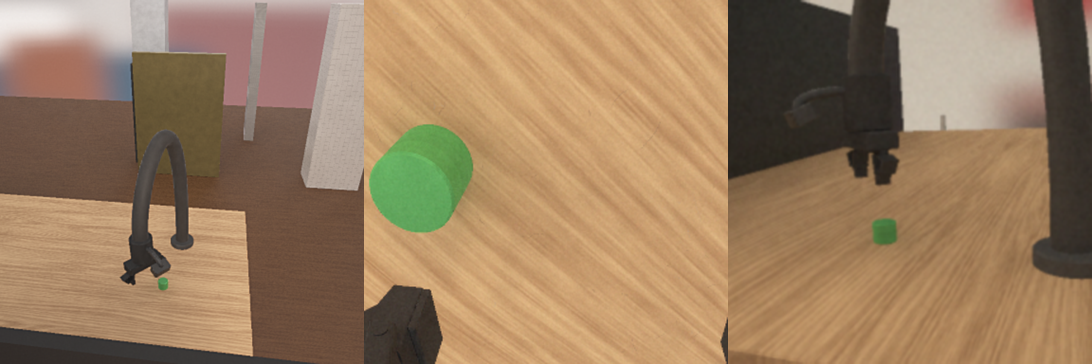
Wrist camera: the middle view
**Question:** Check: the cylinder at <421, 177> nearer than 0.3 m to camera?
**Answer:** yep

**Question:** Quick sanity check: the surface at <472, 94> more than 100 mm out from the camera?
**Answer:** yep

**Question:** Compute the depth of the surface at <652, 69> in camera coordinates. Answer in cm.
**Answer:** 16.0

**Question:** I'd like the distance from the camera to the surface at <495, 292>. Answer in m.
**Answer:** 0.217

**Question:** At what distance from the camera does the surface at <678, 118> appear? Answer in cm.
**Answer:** 16.8

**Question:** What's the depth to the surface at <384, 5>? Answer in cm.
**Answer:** 16.0

